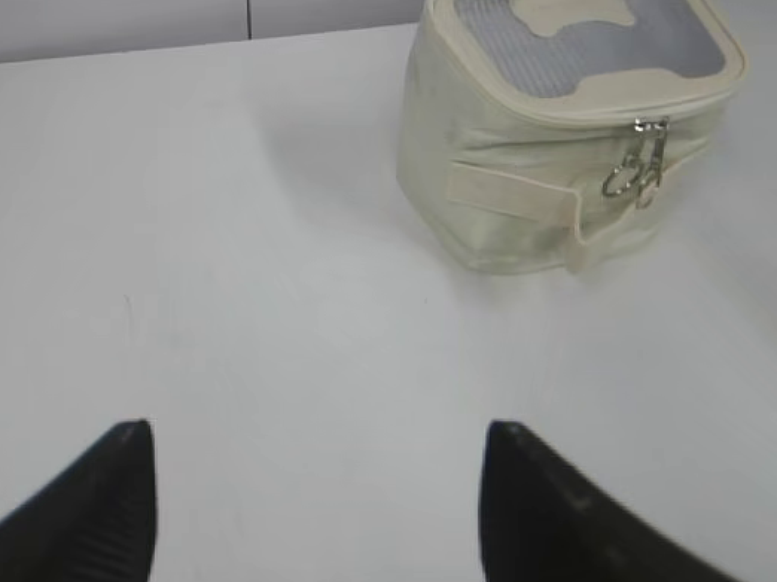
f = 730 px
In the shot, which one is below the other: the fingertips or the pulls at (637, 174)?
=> In the shot, the fingertips are below the pulls at (637, 174).
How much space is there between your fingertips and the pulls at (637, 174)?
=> It measures 35.2 cm.
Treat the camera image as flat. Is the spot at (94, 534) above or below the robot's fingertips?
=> In the camera image, the spot at (94, 534) is below the robot's fingertips.
